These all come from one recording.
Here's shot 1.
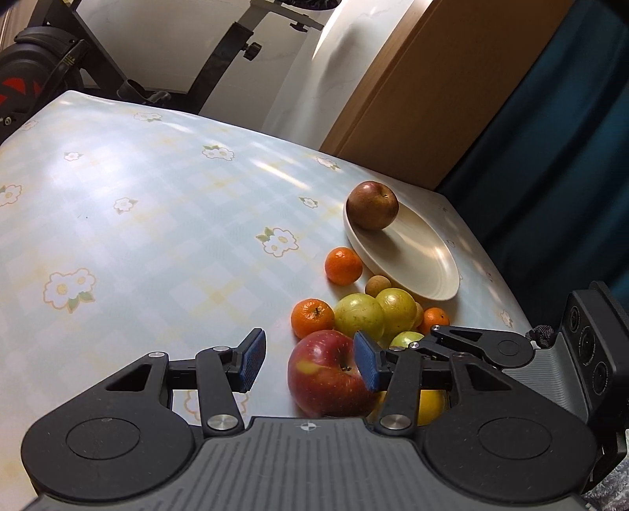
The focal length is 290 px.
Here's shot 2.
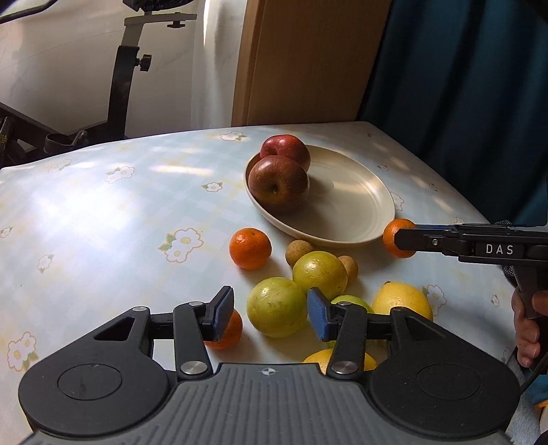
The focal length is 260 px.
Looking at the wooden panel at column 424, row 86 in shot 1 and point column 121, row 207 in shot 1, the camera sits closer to point column 121, row 207 in shot 1.
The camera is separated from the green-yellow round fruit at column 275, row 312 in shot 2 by 176 millimetres.
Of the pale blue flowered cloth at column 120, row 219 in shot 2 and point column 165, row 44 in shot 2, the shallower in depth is the pale blue flowered cloth at column 120, row 219 in shot 2.
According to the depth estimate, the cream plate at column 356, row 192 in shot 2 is 350 millimetres from the camera.
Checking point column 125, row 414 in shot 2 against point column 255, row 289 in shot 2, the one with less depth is point column 125, row 414 in shot 2.
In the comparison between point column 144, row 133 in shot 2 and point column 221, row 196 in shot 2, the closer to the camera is point column 221, row 196 in shot 2.
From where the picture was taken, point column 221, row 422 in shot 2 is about 41 millimetres away.
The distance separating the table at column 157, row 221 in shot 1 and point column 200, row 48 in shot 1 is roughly 886 millimetres.
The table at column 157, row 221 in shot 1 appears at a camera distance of 247 millimetres.
